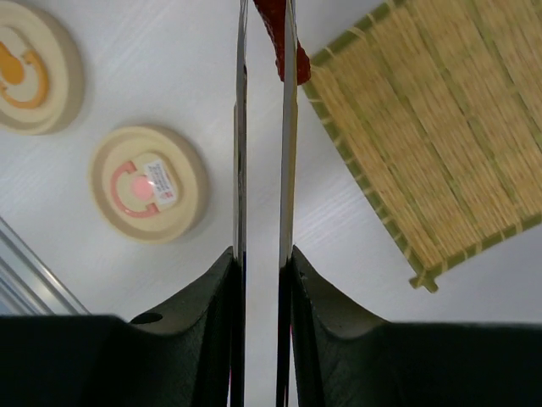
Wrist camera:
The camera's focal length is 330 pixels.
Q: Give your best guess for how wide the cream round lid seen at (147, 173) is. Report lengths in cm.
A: 11.7 cm
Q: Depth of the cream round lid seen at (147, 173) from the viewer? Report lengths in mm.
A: 305 mm
